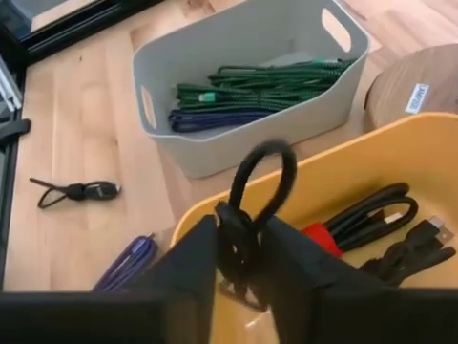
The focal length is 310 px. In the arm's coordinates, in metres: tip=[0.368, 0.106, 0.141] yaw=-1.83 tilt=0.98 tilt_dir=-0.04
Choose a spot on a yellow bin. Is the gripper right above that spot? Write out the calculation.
Yellow bin: pixel (436, 151)
Going straight down, the gripper lands at: (240, 226)
Gap right in the picture ≈ 0.113 m
Gap up in the picture ≈ 0.080 m
Picture right, in the arm's axes = (cos(yaw), sin(yaw)) = (cos(-1.83), sin(-1.83)) = (-0.256, -0.967)
Picture up, in the arm's axes = (-sin(yaw), cos(yaw)) = (0.967, -0.256)
Move = gap right × picture right + gap up × picture up = 0.113 × (-0.256, -0.967) + 0.080 × (0.967, -0.256) = (0.048, -0.130) m
New position = tip + move = (0.368, 0.106) + (0.048, -0.130) = (0.416, -0.024) m
Length of the move = √(0.048² + (-0.130)²) = 0.139 m
Lined up (within 0.02 m)? 0.139 ≥ 0.02, so no
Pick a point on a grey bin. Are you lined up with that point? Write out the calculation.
Grey bin: pixel (266, 32)
Going straight down, the gripper lands at: (240, 226)
Gap right in the picture ≈ 0.019 m
Gap up in the picture ≈ 0.271 m
Picture right, in the arm's axes = (cos(yaw), sin(yaw)) = (cos(-1.83), sin(-1.83)) = (-0.256, -0.967)
Picture up, in the arm's axes = (-sin(yaw), cos(yaw)) = (0.967, -0.256)
Move = gap right × picture right + gap up × picture up = 0.019 × (-0.256, -0.967) + 0.271 × (0.967, -0.256) = (0.257, -0.088) m
New position = tip + move = (0.368, 0.106) + (0.257, -0.088) = (0.625, 0.018) m
Length of the move = √(0.257² + (-0.088)²) = 0.272 m
Lined up (within 0.02 m)? 0.272 ≥ 0.02, so no
